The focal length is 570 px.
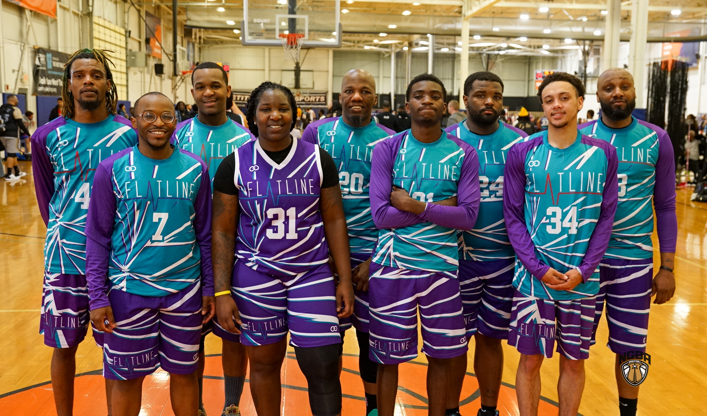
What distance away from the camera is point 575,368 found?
258 centimetres

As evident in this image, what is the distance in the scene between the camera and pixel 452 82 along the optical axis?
27109mm

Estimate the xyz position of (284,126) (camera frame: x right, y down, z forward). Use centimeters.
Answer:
(-29, -34, 238)

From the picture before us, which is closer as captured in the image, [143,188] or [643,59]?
[143,188]

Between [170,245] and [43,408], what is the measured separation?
1588mm

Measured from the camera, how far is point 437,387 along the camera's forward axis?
2.56 metres

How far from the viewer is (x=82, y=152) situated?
2541mm

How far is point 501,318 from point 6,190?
11.0 metres

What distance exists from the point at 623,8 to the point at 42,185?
18012 millimetres

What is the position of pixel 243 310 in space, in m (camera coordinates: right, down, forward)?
(-0.46, 0.43, 2.40)

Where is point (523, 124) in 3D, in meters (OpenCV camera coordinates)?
(3.12, -1.53, 10.45)

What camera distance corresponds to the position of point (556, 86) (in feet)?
8.42

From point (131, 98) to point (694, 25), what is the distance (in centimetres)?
2003

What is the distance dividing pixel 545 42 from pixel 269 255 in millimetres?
27958

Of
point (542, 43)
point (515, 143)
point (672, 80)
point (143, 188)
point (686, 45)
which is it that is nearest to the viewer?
point (143, 188)

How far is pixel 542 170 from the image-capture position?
2.52 metres

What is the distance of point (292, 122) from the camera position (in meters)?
2.46

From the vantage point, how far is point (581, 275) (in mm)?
2461

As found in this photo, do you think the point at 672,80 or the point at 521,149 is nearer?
the point at 521,149

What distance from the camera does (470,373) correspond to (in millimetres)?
3756

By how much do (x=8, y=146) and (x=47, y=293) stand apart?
11555 mm

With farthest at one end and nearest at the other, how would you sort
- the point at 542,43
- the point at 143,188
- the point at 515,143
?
the point at 542,43 > the point at 515,143 > the point at 143,188

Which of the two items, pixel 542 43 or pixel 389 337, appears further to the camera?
pixel 542 43
